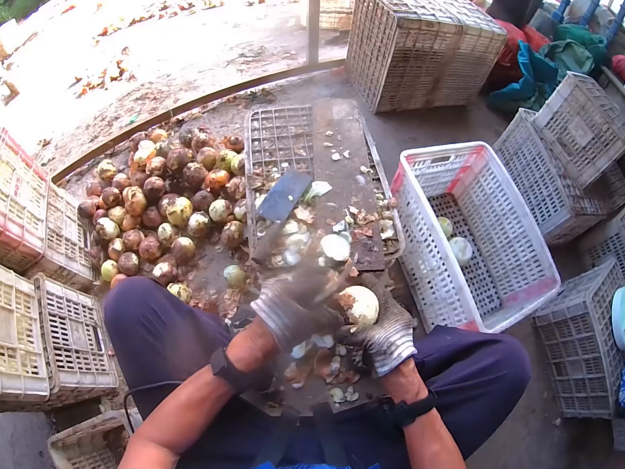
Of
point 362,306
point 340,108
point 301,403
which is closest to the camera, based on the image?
point 362,306

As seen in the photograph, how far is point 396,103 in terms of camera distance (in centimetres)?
108.9

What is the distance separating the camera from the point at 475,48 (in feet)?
2.824

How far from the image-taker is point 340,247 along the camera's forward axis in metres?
0.587

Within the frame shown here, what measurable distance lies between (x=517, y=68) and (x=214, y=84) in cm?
160.5

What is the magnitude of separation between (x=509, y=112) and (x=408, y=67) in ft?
2.368

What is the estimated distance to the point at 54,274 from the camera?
627 mm

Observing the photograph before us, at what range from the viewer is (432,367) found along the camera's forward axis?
1.364 ft

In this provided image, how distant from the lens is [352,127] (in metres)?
0.752

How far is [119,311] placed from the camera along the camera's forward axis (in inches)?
13.09

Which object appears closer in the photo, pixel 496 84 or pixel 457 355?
pixel 457 355

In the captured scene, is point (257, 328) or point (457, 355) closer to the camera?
point (257, 328)

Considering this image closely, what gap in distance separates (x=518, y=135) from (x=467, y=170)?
0.395 meters

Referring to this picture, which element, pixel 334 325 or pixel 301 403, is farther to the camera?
pixel 301 403

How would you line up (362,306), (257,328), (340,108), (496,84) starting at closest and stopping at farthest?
(257,328) → (362,306) → (340,108) → (496,84)

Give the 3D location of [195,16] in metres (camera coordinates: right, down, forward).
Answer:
(-0.903, -1.740, 1.672)

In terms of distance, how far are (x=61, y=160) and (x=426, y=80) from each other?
1.743 metres

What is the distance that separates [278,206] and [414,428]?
0.513 metres

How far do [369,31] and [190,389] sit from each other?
1192 mm

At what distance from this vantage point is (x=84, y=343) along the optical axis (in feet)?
2.017

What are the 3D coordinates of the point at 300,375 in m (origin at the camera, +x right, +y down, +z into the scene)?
(-0.031, 0.382, 0.720)

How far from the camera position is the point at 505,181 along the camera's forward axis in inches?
28.96

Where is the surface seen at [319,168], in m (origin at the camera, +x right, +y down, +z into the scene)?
(0.018, -0.161, 0.691)
